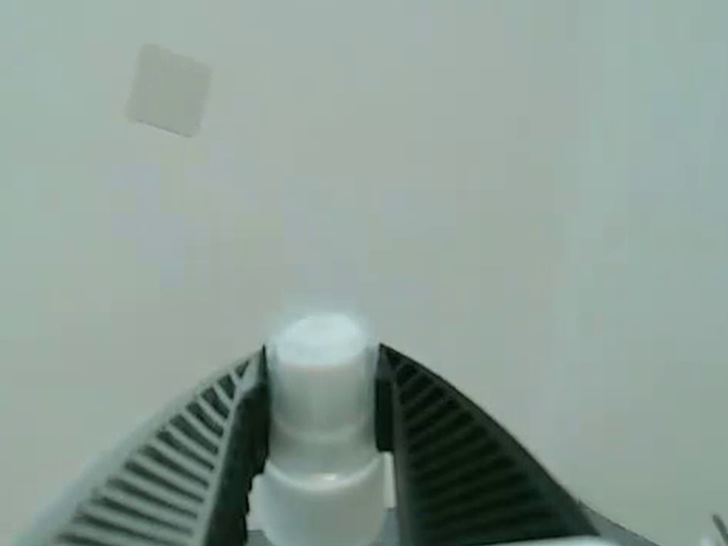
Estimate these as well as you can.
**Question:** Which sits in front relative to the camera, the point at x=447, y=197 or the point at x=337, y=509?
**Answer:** Going with the point at x=337, y=509.

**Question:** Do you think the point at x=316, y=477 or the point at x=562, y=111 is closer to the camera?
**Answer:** The closer one is the point at x=316, y=477.

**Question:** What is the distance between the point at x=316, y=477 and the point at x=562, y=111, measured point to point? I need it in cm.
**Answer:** roughly 60.3 centimetres

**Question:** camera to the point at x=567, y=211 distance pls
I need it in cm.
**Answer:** About 71.7 centimetres.

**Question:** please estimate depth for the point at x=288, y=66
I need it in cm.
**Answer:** Estimated at 52.1 centimetres.

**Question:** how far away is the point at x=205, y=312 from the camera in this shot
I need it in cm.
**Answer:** 54.3 centimetres or so.

